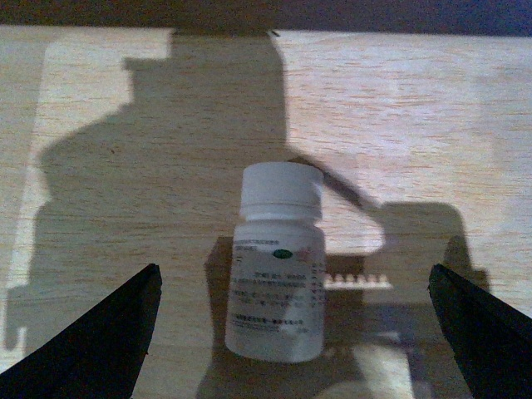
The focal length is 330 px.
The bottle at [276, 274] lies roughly 0.009 m from the fingertips.
